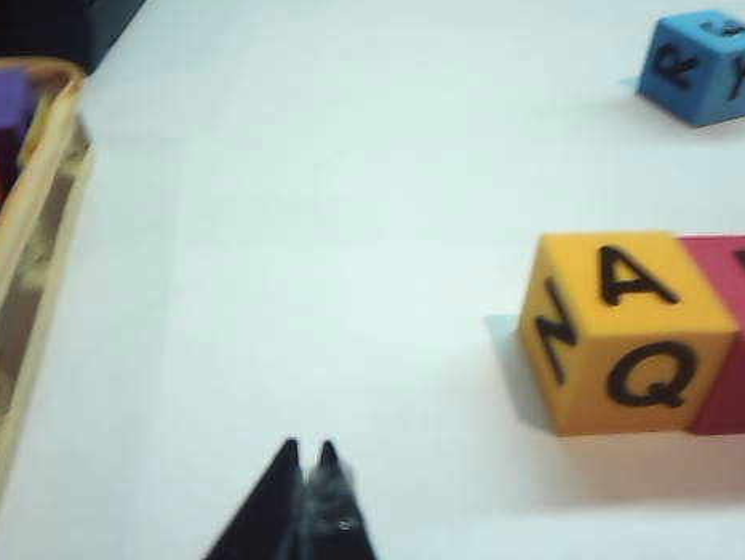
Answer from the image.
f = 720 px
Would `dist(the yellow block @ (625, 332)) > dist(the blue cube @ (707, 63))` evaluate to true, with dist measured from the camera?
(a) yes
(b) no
b
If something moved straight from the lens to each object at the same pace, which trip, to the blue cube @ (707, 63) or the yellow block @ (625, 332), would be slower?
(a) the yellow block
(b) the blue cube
b
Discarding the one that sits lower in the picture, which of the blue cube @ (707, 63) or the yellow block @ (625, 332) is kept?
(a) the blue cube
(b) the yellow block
a
